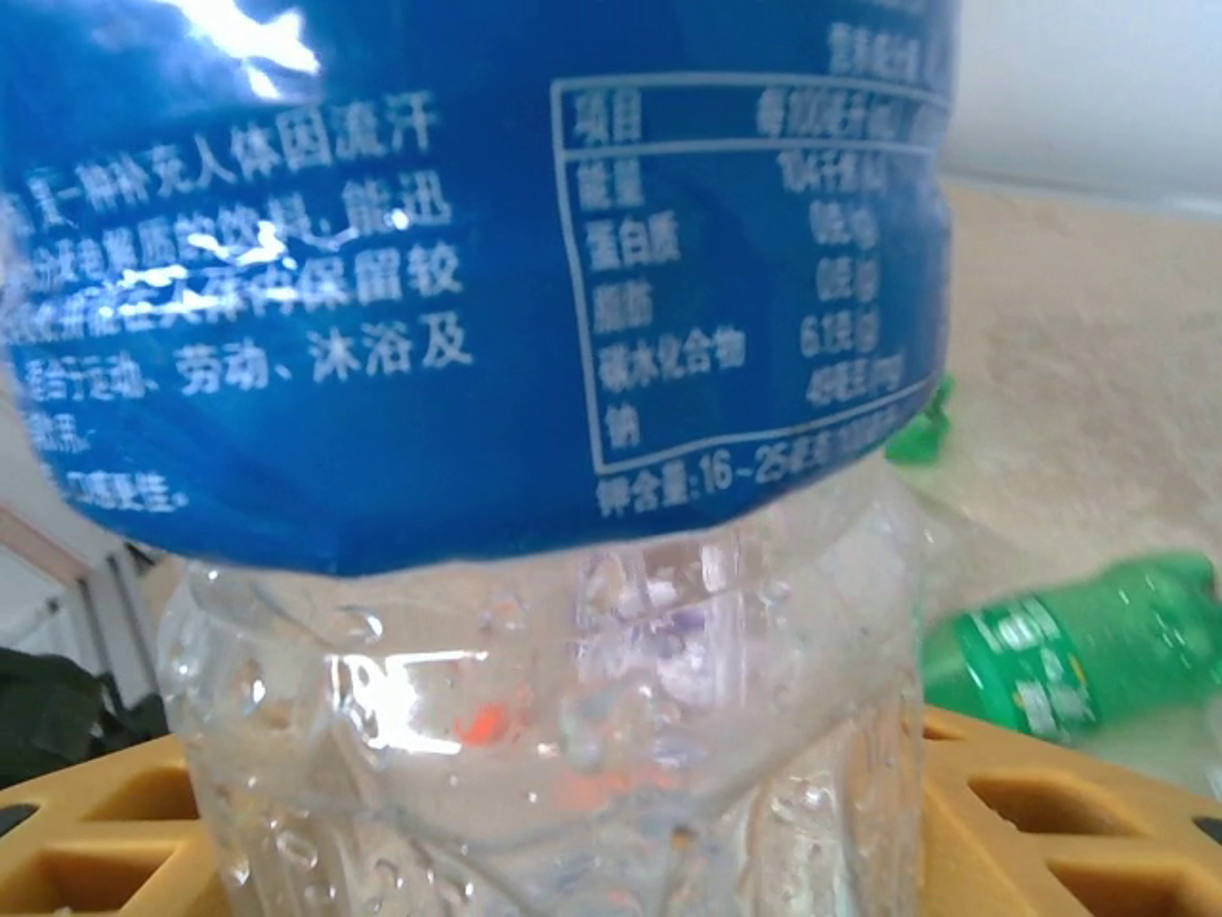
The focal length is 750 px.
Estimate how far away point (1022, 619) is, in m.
0.306
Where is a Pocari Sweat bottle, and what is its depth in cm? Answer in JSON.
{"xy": [468, 323], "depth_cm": 5.0}
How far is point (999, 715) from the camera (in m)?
0.298
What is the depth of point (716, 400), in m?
0.056
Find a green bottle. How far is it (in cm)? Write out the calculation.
Location: (1054, 663)
Edge pixels: (1056, 587), (1100, 726)
Apparent span = sqrt((1100 - 1056)^2 + (726 - 587)^2) = 146 px
Real span: about 5.5 cm
Distance from the camera = focal length * real span / apparent span = 750 * 5.5 / 146 = 28.3 cm
